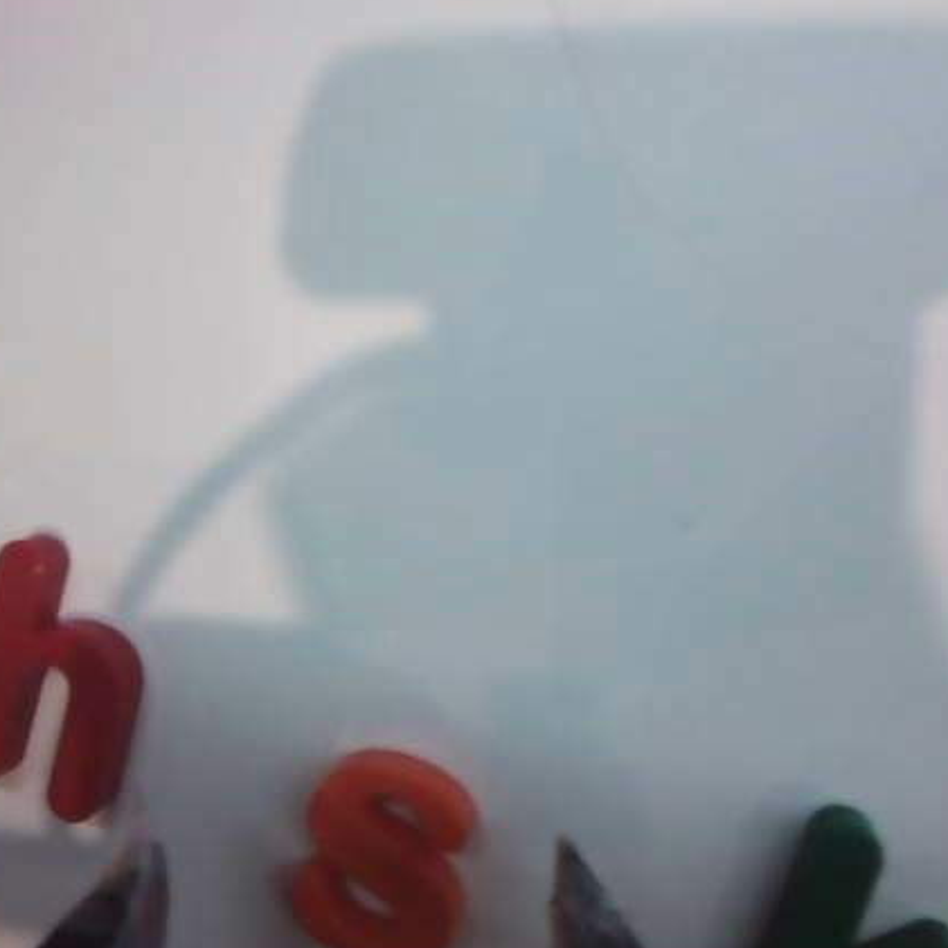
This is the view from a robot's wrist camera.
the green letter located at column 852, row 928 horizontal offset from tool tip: Right: 5cm.
